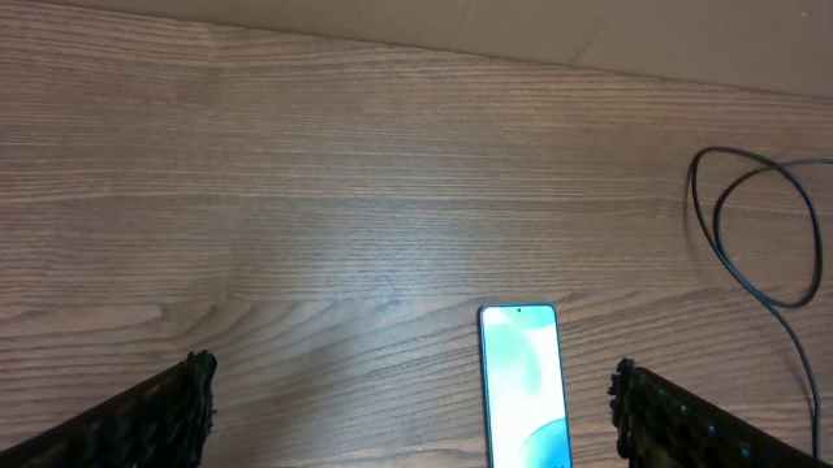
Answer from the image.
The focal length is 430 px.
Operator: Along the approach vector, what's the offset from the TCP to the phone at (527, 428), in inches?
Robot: ~7.2 inches
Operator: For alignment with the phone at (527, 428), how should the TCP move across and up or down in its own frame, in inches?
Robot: 3.8 inches to the right / 9.4 inches down
